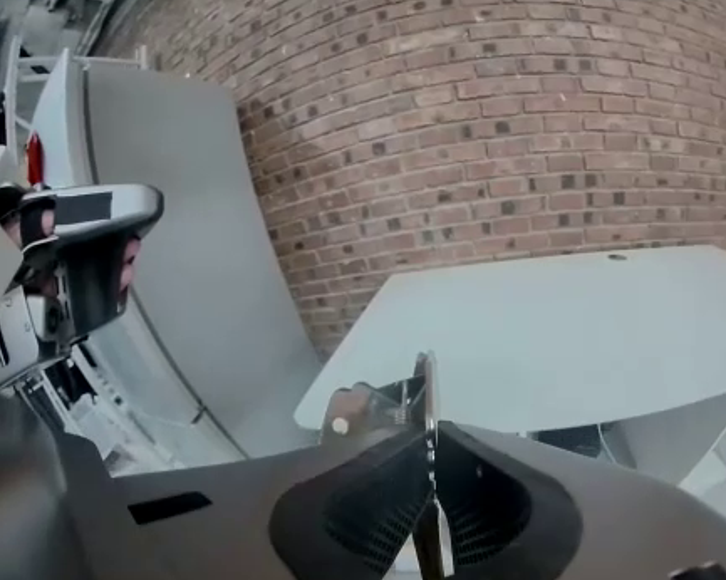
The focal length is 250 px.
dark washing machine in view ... No.
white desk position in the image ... (x=591, y=336)
